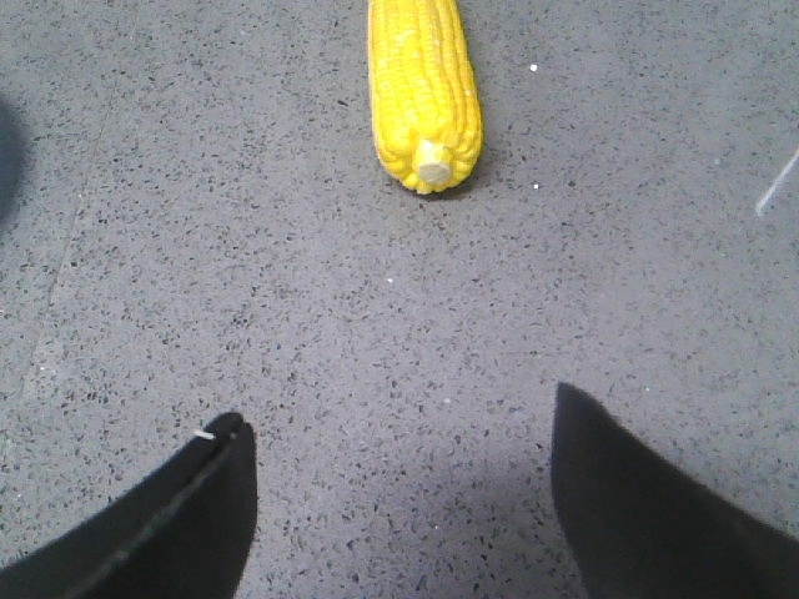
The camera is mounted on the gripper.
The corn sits 18.4 cm from the gripper's fingertips.
